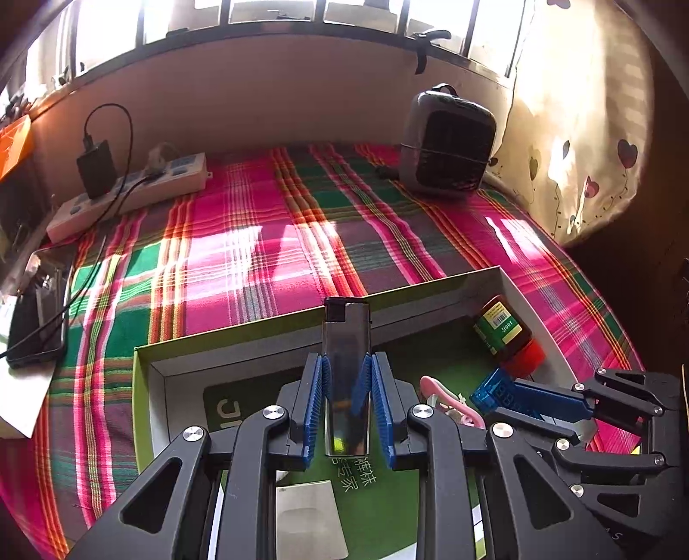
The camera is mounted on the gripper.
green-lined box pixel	241,346
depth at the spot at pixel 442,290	165 millimeters
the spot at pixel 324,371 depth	117 millimeters
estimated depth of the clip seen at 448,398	127 millimeters
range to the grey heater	254 millimeters
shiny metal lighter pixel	346,340
